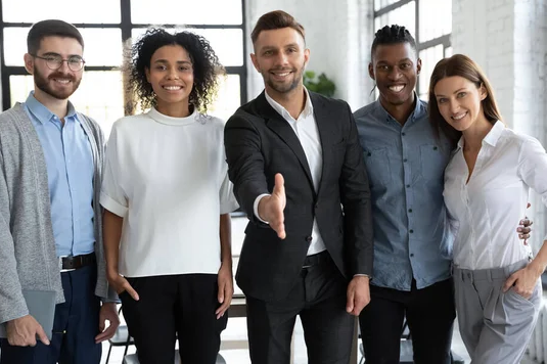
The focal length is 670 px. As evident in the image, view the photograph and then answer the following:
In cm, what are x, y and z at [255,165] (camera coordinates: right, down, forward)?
(-6, -5, 206)

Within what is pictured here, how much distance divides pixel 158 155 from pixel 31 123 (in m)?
0.47

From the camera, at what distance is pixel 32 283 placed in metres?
2.23

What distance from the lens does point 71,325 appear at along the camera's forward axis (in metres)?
2.34

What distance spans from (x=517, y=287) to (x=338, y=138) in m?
0.77

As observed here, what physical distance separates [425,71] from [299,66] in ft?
15.3

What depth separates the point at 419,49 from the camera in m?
6.64

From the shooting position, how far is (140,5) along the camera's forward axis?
886 cm

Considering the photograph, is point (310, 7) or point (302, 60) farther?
point (310, 7)

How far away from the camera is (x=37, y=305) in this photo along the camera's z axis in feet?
7.29

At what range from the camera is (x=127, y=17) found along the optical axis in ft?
29.0

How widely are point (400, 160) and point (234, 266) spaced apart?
1.72 m

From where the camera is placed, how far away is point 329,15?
28.2 feet

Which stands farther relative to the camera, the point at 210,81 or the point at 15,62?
the point at 15,62

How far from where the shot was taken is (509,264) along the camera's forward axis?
7.38 feet

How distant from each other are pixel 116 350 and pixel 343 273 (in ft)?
10.6

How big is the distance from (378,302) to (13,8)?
25.4ft

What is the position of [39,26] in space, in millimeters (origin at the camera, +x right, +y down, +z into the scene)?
(-833, -554, 2368)

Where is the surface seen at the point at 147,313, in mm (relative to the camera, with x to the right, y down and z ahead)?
(-413, 432, 2189)

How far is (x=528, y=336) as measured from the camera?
2247 millimetres
